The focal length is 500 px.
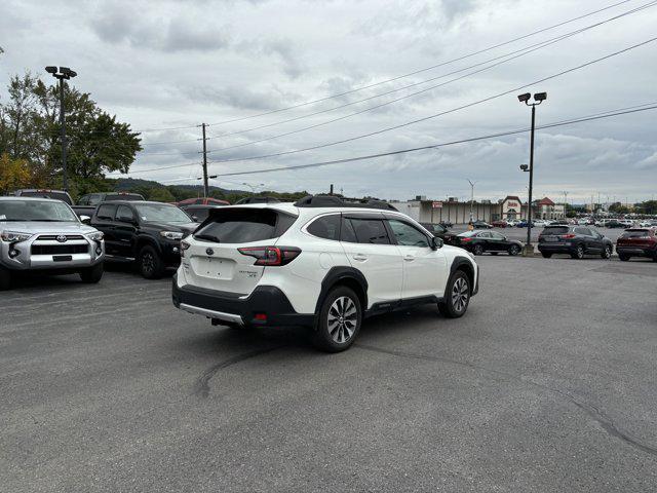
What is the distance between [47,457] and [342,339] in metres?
3.12

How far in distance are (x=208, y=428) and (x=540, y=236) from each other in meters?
23.5

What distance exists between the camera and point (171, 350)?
563 centimetres

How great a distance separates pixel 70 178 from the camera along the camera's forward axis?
4328cm

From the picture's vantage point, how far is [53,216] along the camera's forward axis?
1045cm

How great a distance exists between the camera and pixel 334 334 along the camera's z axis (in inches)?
217

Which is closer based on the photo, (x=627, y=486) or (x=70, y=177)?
(x=627, y=486)

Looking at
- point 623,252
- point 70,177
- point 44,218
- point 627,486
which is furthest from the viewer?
point 70,177

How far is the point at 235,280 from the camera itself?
5.14m

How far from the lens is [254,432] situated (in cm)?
356

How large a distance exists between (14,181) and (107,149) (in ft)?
38.7

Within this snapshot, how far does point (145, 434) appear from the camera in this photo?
3.50m

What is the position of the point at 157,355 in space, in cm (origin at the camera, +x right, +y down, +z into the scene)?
(-187, 119, 543)

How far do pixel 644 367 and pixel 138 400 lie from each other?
16.6ft

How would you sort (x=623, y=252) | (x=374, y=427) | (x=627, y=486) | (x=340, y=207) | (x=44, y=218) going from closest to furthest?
(x=627, y=486) → (x=374, y=427) → (x=340, y=207) → (x=44, y=218) → (x=623, y=252)

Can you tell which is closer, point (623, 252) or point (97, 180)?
point (623, 252)

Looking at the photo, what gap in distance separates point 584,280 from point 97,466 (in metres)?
12.7

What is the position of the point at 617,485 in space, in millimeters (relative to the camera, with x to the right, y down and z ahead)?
(1719, 1420, 2955)

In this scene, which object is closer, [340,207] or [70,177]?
[340,207]

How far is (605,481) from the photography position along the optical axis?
3.00 metres

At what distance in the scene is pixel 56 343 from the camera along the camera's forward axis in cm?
587

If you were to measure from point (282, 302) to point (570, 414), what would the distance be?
2.69 meters

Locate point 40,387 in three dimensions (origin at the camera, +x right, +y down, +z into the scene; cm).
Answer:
(-256, 126, 442)
